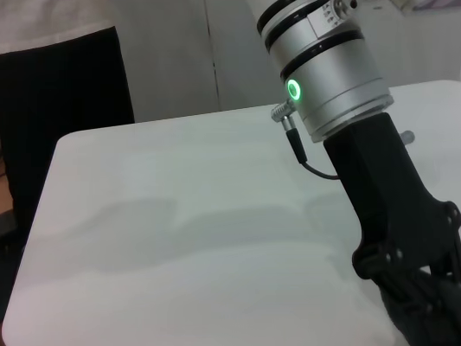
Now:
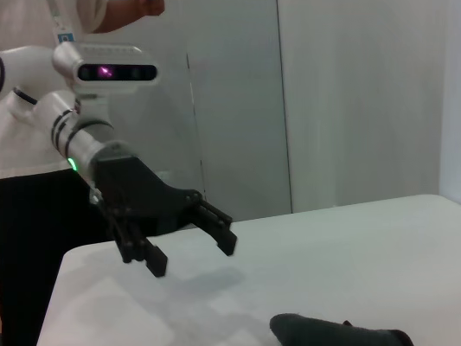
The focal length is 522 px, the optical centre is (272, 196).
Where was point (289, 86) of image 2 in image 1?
out of view
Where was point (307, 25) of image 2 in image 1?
out of view
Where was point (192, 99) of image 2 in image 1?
out of view
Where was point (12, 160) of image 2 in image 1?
[5, 33]
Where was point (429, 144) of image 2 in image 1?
[454, 23]
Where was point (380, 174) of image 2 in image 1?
[397, 54]
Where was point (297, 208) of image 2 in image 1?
hidden
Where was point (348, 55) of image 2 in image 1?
out of view
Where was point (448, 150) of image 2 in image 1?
out of view
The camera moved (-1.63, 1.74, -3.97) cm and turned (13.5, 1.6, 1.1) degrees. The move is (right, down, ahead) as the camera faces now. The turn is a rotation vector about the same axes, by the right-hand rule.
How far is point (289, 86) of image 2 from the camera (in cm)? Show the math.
Same point in image 1: out of view, so can't triangulate
Estimated depth ≈ 179.4 cm
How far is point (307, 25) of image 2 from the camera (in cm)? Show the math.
Same point in image 1: out of view, so can't triangulate
Estimated depth ≈ 156.5 cm
